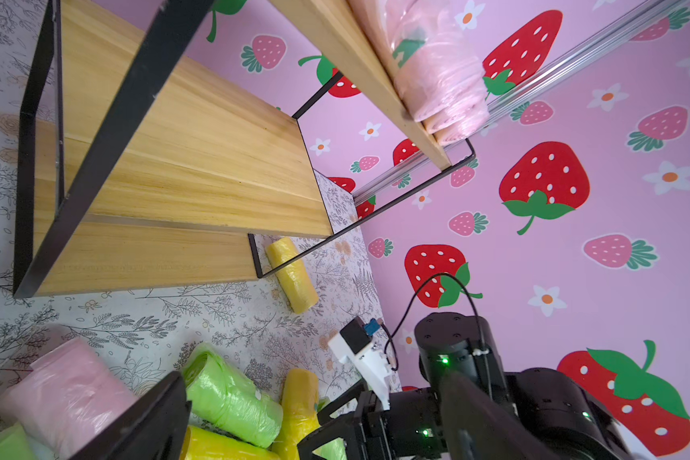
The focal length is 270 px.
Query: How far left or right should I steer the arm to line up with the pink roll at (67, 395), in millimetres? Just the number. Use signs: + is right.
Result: -219
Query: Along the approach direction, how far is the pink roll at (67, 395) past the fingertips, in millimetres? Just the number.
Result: 86
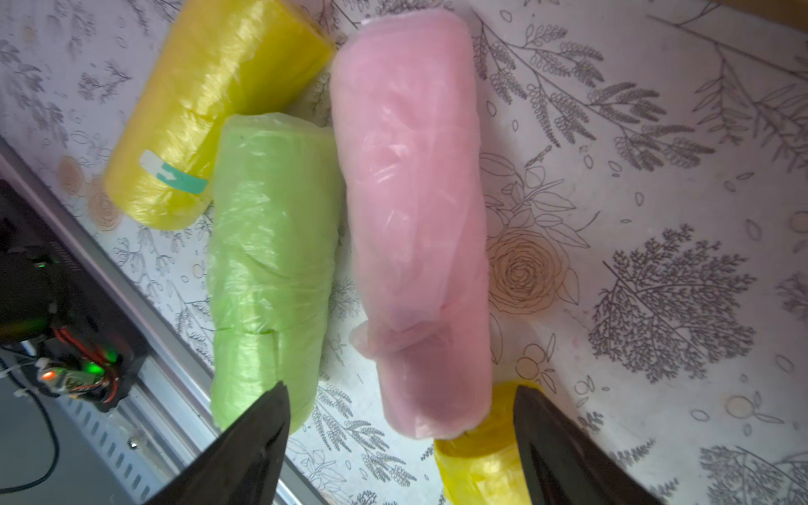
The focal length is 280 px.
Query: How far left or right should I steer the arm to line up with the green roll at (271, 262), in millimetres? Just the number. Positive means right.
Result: -54
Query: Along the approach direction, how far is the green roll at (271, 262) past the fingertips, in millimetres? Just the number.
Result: 40
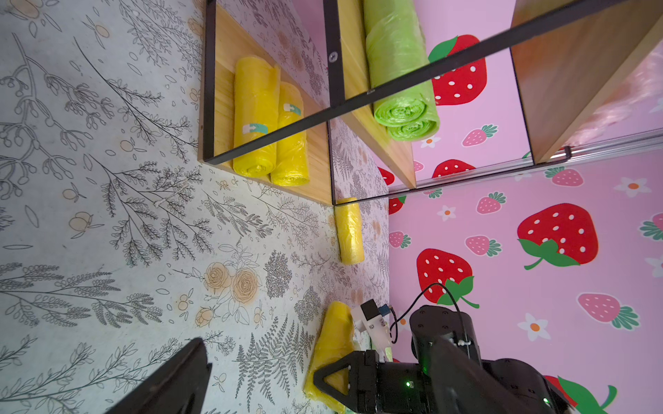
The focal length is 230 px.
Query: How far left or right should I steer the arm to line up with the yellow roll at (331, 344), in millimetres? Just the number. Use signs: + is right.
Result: 13
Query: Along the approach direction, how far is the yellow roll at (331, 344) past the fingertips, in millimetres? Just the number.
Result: 179
